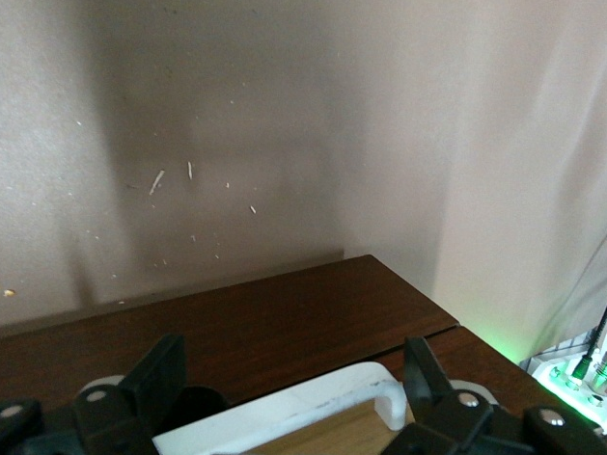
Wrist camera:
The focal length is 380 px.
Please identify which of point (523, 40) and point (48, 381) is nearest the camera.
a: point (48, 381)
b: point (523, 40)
a
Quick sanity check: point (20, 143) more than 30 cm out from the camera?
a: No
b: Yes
a
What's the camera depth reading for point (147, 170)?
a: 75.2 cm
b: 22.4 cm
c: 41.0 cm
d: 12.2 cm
b
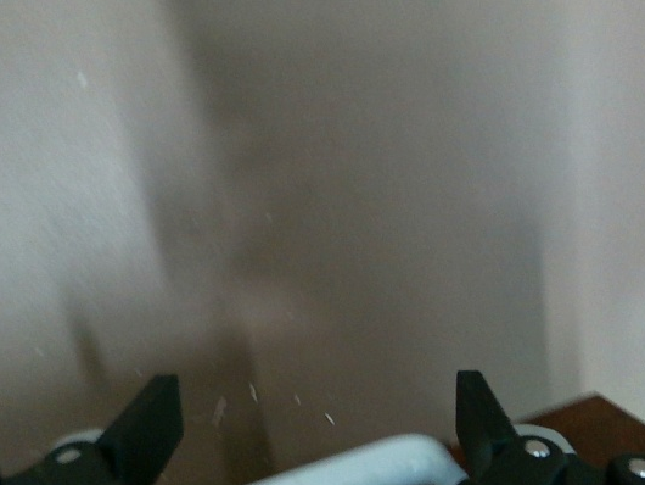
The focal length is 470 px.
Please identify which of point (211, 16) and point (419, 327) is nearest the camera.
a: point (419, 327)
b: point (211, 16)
b
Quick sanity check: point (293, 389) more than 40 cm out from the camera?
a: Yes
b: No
b
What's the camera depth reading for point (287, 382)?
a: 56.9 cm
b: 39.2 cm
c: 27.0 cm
c
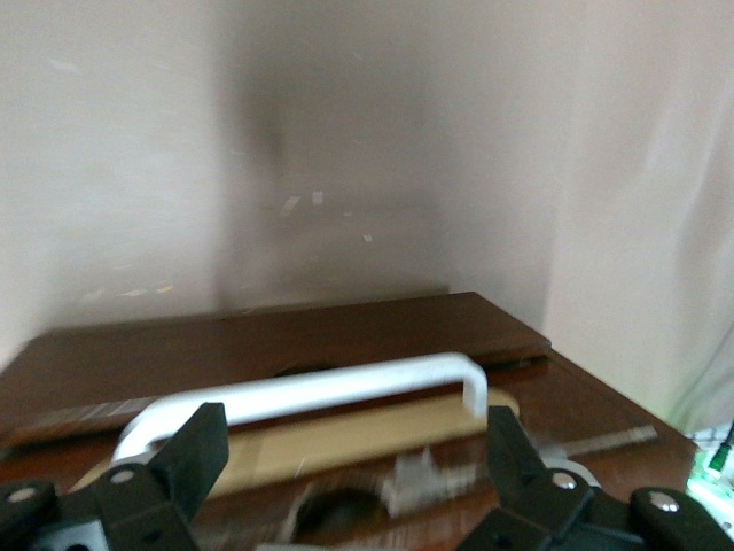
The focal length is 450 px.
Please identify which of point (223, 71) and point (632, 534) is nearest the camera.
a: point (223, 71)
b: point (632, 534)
b
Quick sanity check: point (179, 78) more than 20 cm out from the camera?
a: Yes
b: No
a
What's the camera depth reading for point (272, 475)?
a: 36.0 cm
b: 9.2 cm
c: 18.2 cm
c
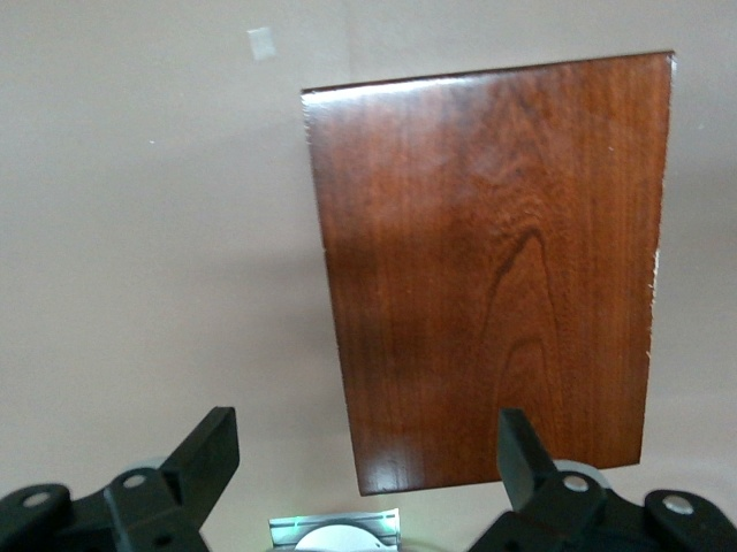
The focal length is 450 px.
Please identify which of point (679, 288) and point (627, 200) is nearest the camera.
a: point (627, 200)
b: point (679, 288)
a
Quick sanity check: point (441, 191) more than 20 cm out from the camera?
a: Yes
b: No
a
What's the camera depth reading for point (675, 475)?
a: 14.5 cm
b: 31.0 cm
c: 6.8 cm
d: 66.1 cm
d
